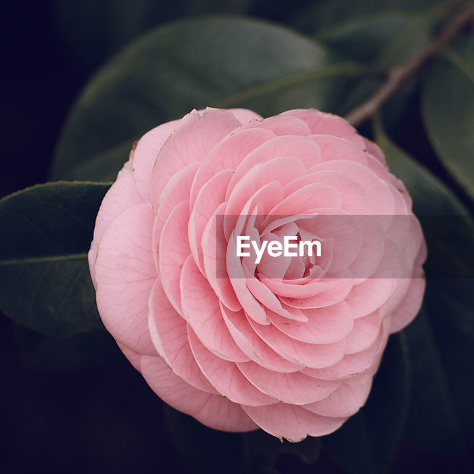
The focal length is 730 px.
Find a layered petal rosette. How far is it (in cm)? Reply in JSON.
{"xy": [267, 297], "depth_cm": 15.4}
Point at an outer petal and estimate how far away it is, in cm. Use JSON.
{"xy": [127, 276], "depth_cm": 15.2}
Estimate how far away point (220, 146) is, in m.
0.153
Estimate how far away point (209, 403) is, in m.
0.159
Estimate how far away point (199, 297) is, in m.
0.151
